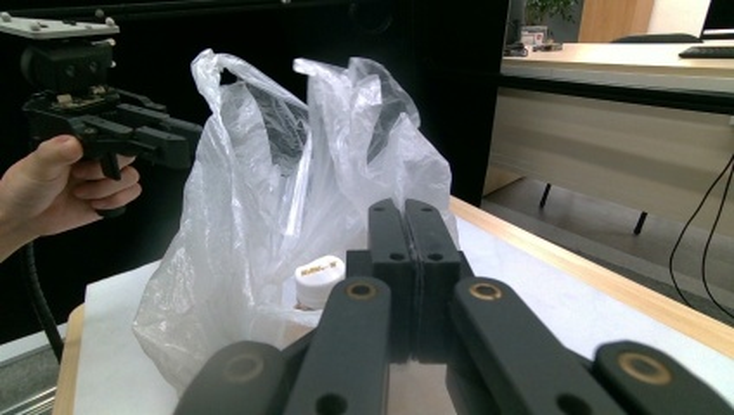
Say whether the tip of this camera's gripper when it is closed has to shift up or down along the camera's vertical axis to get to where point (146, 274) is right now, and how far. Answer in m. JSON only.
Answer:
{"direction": "down", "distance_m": 0.087}

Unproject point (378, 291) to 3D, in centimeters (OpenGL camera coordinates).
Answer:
(0.2, -1.6, -7.0)

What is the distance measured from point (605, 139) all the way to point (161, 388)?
161.2 cm

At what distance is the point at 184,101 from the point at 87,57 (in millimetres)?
944

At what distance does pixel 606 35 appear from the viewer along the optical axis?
3.629 metres

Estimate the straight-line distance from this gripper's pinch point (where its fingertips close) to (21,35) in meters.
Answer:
0.313

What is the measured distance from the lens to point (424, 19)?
4.428ft

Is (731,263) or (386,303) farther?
(731,263)

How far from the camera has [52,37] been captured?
26.3 centimetres

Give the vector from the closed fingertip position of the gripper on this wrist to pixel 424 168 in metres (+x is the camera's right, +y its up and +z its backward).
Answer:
(0.012, 0.021, -0.025)

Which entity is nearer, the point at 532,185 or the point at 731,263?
the point at 731,263

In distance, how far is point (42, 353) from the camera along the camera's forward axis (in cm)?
140.4

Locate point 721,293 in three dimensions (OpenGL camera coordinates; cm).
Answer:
(120.6, -29.3, -127.2)

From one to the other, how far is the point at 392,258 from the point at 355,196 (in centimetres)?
6.0

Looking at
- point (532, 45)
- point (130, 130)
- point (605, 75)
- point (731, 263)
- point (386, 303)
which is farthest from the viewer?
point (532, 45)

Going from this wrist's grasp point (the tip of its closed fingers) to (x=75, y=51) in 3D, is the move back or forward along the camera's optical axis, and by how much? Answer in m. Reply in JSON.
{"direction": "forward", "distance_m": 0.165}

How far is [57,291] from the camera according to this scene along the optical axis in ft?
4.051

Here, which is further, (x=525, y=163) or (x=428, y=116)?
(x=525, y=163)

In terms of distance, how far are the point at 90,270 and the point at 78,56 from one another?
122.6 cm

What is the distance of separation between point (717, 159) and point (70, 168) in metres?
1.605

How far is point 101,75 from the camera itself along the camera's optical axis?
11.95 inches

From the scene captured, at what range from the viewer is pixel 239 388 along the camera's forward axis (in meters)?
0.049

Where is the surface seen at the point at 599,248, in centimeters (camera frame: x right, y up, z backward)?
(98.8, -17.4, -158.3)

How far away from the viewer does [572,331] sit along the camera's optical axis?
368mm

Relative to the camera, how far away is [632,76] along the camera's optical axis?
1.054 metres

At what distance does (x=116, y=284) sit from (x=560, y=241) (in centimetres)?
165.8

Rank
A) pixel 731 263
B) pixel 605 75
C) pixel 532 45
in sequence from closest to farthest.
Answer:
pixel 605 75
pixel 731 263
pixel 532 45
